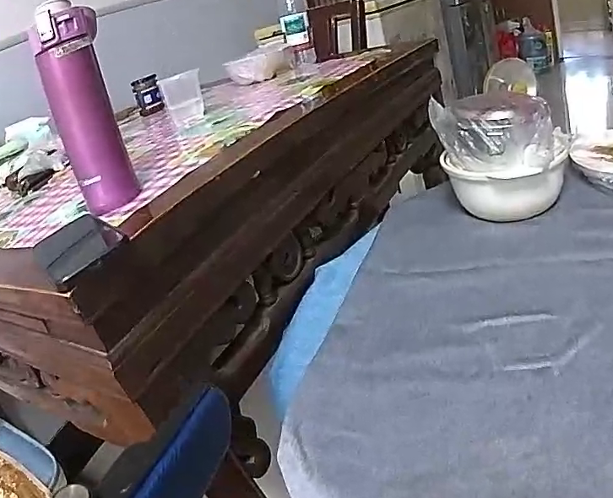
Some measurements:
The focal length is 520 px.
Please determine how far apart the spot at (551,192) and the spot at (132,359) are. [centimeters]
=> around 54.5 cm
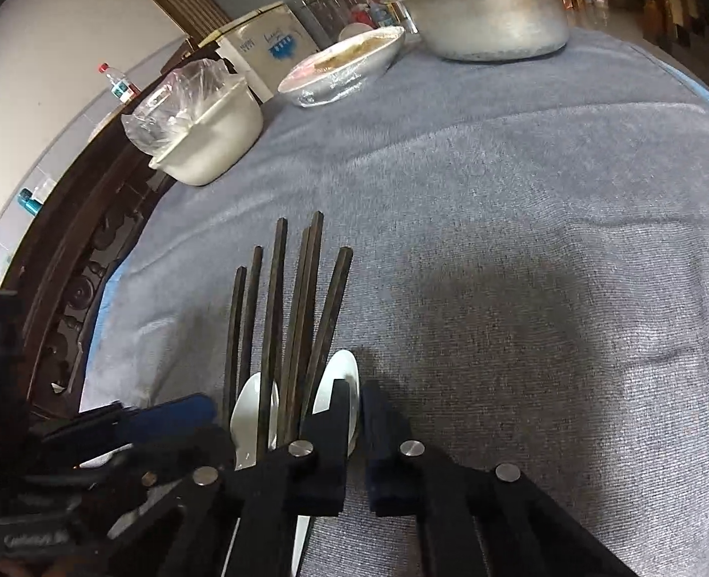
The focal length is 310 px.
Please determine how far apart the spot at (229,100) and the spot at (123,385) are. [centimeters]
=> around 34.2 cm
